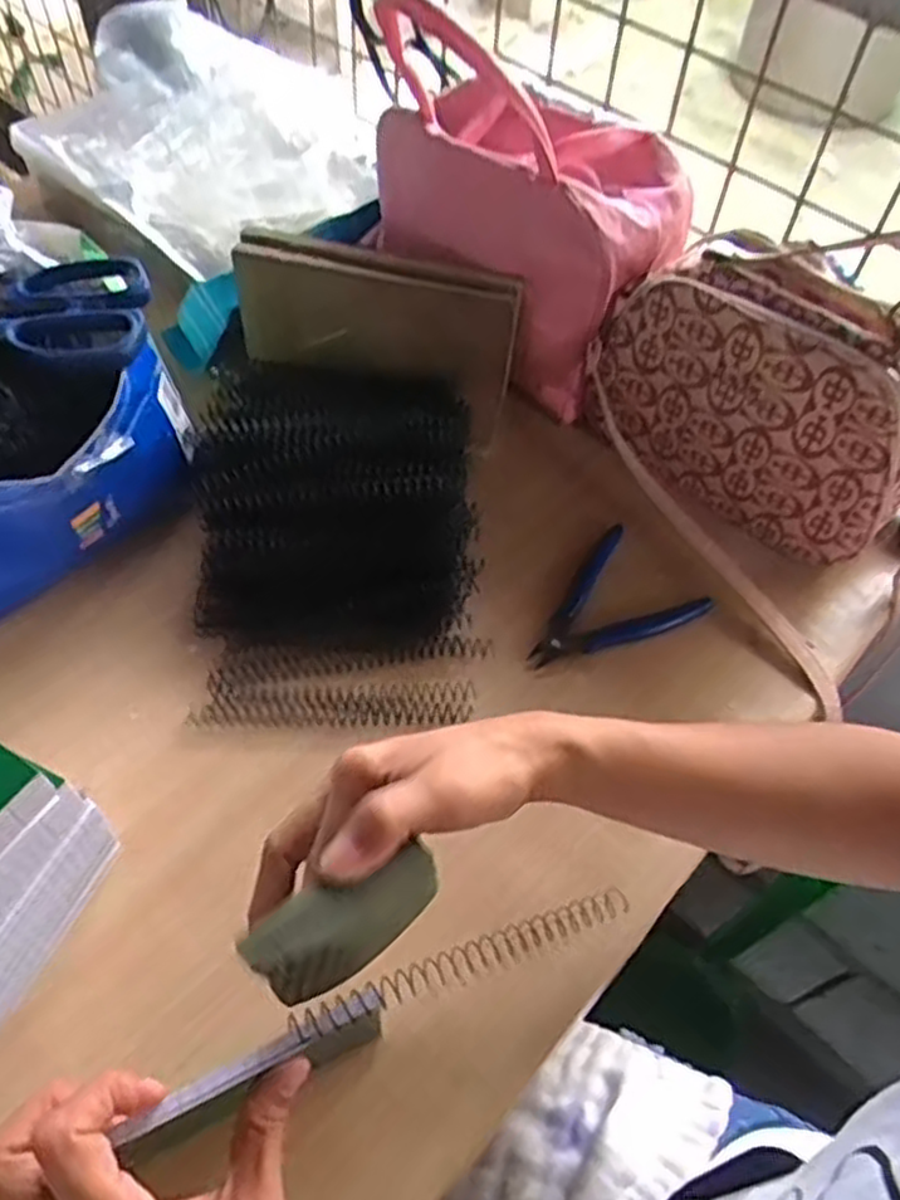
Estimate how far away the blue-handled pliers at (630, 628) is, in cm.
54.1
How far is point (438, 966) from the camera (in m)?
0.35
